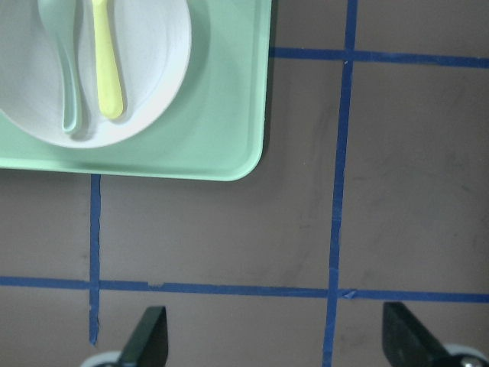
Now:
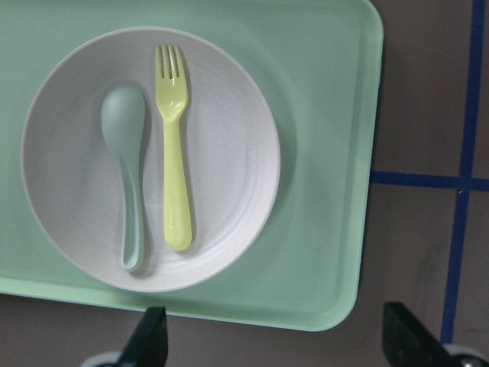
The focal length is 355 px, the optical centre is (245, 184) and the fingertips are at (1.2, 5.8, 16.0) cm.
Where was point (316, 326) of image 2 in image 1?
[231, 176]
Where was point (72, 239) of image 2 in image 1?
[19, 110]
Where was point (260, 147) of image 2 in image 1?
[177, 26]
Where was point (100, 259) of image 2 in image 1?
[44, 128]
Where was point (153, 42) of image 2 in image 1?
out of view
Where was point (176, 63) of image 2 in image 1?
out of view
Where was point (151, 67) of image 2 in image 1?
out of view
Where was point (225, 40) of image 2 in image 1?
out of view
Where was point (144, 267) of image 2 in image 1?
[83, 133]
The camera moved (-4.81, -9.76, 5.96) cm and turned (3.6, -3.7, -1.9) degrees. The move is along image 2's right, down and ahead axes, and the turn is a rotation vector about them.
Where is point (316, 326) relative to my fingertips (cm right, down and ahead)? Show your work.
In image 1: (231, 176)
Lens distortion: small
Without the rotation = (231, 176) rotated by (-3.6, 3.7, 1.9) degrees = (254, 198)
Disparity in y = 198 - 326 = -128 px
Pixels from centre = 198 - 184 = 14 px
Depth = (focal length * move down - pixels from centre * move ahead) / disparity = (355 * (-9.76) - 14 * 5.96) / (-128) = (-3464.8 - 83.44) / (-128) = -3548.24 / (-128) = 27.7 cm
Right of the camera = (x - centre x) * depth / focal length = (316 - 245) * 27.7 / 355 = 5.5 cm
Down from the camera = (y - centre y) * depth / focal length = (326 - 184) * 27.7 / 355 = 11.1 cm
From the fingertips = (right, down, depth) - fingertips = (5.5, 11.1, 27.7) - (1.2, 5.8, 16.0) = (4.3, 5.3, 11.7) cm
Would closing now pinch that exact spot? no
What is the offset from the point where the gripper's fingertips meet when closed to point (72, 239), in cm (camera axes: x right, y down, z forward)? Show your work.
In image 1: (19, 110)
Lens distortion: small
Without the rotation = (19, 110) rotated by (-3.6, 3.7, 1.9) degrees = (54, 129)
Disparity in y = 129 - 239 = -110 px
Pixels from centre = 129 - 184 = -55 px
Depth = (focal length * move down - pixels from centre * move ahead) / disparity = (355 * (-9.76) - (-55) * 5.96) / (-110) = (-3464.8 - (-327.8)) / (-110) = -3137 / (-110) = 28.5 cm
Right of the camera = (x - centre x) * depth / focal length = (72 - 245) * 28.5 / 355 = -13.9 cm
Down from the camera = (y - centre y) * depth / focal length = (239 - 184) * 28.5 / 355 = 4.4 cm
From the fingertips = (right, down, depth) - fingertips = (-13.9, 4.4, 28.5) - (1.2, 5.8, 16.0) = (-15.1, -1.4, 12.5) cm
Would closing now pinch that exact spot? no
